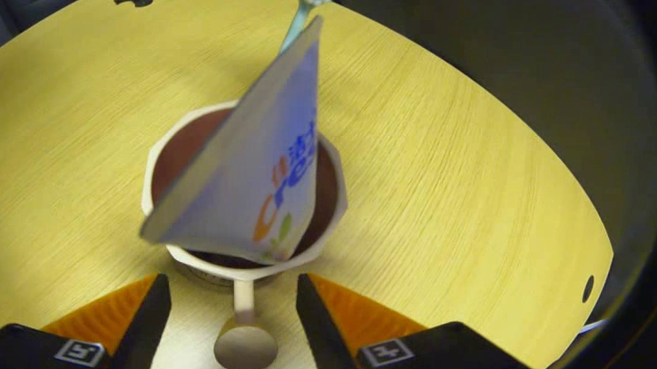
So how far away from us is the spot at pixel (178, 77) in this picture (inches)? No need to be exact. 9
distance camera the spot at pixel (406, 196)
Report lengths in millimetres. 237
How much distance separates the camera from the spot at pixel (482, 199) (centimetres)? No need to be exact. 26
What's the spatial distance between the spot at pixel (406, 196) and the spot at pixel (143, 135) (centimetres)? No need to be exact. 23
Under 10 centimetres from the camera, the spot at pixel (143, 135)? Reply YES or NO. NO
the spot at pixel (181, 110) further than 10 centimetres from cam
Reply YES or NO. YES
